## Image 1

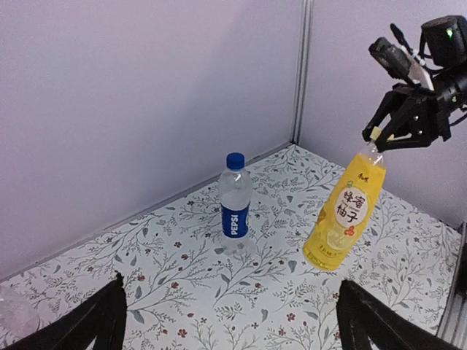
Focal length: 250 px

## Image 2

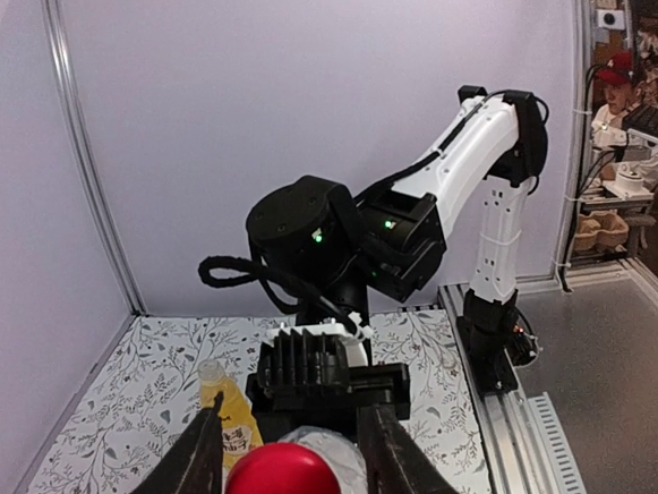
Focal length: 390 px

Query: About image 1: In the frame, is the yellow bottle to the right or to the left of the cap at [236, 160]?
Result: right
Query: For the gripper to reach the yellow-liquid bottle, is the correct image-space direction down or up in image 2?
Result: down
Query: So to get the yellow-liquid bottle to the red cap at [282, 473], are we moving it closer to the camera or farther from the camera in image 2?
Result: closer
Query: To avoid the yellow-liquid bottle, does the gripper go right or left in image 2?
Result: right
